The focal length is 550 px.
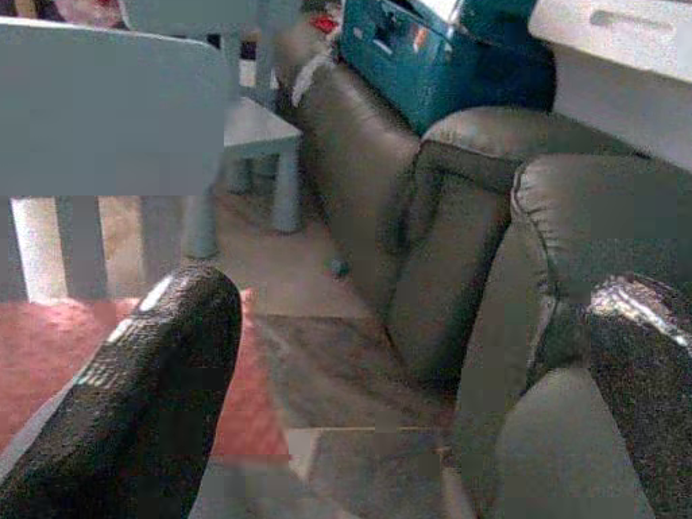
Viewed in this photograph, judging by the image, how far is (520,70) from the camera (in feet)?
2.986

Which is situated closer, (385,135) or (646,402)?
(646,402)

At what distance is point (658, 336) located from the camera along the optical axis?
0.251 ft

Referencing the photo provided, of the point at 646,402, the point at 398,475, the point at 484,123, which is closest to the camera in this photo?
the point at 646,402

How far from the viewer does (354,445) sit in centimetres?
99.4

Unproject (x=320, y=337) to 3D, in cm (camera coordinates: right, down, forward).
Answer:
(-5.5, 17.2, 121.2)

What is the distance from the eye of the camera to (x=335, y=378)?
1121 mm

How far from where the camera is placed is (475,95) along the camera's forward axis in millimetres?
923

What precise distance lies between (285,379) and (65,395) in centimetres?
106.3

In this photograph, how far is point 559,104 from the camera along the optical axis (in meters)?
0.896

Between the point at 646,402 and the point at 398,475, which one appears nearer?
the point at 646,402

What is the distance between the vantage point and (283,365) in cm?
113.2

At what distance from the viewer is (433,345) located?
0.962m

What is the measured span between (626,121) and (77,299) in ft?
2.589

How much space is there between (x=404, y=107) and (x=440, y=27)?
0.171 meters

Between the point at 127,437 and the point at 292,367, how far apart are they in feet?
3.578

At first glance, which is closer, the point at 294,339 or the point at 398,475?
the point at 398,475

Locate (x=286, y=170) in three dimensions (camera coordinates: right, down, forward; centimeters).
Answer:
(-15.3, -23.3, 143.4)

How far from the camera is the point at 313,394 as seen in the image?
3.537 feet

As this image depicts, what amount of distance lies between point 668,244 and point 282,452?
0.488 meters

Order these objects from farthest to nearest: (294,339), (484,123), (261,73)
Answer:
(261,73), (294,339), (484,123)

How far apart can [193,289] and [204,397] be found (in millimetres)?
17

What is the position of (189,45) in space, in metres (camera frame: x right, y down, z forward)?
(-0.185, -0.255, 0.659)
